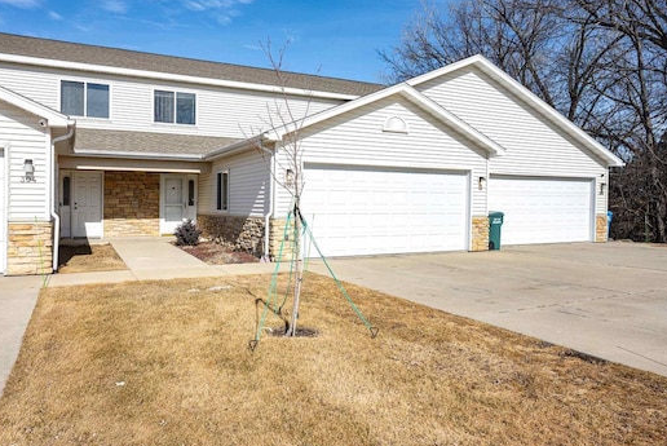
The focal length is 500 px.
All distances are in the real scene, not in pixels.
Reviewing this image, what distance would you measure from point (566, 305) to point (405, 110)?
6824 mm

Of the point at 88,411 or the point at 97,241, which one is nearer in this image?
the point at 88,411

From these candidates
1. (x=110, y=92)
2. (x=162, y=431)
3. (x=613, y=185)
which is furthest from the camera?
(x=613, y=185)

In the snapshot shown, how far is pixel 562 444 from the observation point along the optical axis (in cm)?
332

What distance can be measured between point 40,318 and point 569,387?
585 cm

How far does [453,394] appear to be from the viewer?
13.2ft

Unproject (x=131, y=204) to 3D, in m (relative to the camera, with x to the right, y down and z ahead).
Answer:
(-6.90, -0.62, 16.74)

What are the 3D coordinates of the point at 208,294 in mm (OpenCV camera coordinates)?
(-1899, 1076, 7568)

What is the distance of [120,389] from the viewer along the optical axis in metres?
4.01

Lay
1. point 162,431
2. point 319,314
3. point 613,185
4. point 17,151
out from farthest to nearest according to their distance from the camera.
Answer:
point 613,185 → point 17,151 → point 319,314 → point 162,431

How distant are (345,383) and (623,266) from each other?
9.69m

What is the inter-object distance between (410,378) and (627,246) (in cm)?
1522

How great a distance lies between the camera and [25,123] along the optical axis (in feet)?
28.6

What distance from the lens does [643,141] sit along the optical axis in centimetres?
2170

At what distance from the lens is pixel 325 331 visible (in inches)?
223

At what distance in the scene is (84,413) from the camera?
3603 mm

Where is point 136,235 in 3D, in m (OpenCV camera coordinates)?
(-6.74, 0.44, 16.83)

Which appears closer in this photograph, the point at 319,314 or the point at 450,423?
the point at 450,423

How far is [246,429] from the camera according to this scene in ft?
11.2

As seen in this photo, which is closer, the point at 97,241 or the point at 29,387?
the point at 29,387

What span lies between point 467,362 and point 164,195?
1447 centimetres

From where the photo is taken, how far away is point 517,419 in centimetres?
364

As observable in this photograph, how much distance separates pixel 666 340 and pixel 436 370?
2876 mm
